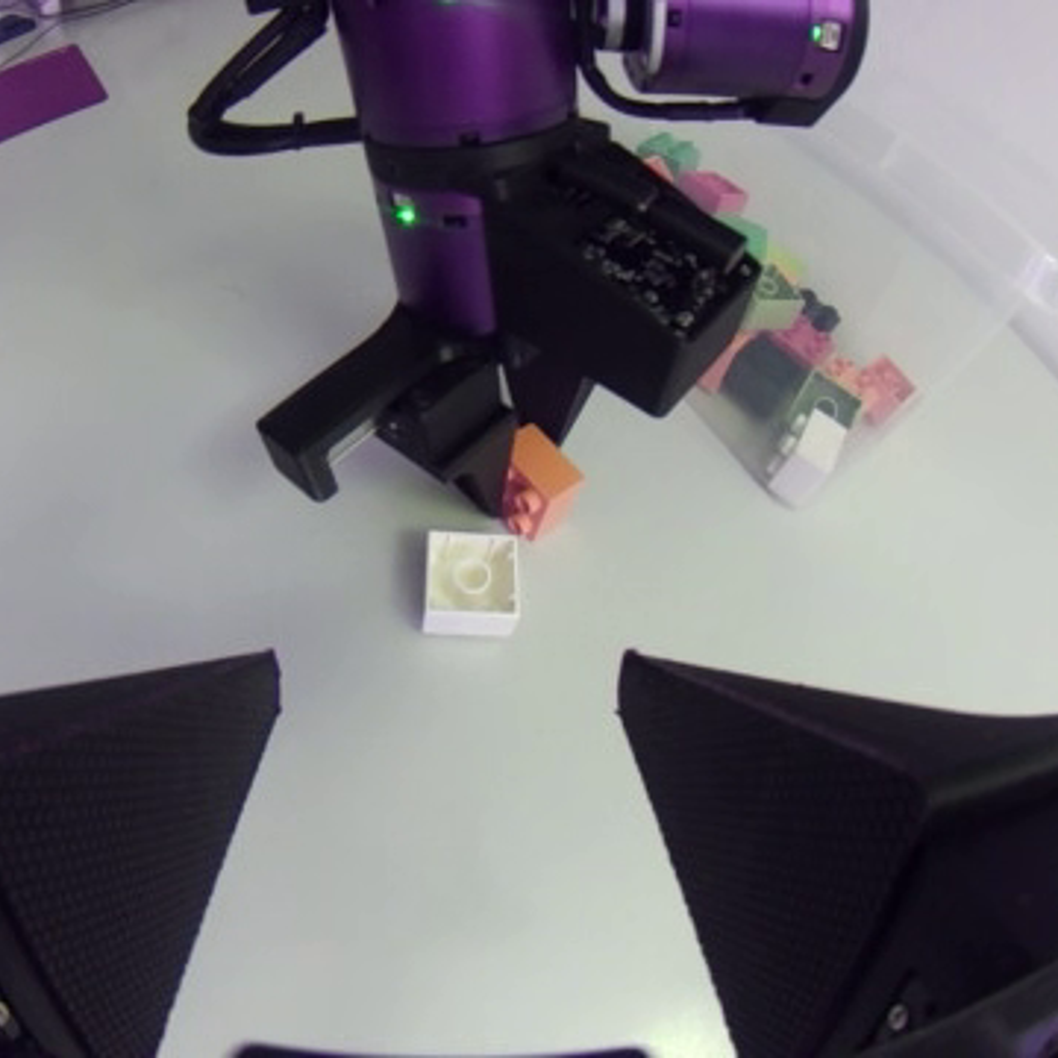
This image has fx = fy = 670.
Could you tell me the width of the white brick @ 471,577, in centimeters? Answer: 3
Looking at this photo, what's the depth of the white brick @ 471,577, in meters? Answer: 0.24
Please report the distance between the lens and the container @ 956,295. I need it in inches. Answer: 6
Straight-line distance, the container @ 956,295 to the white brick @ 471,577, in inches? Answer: 8
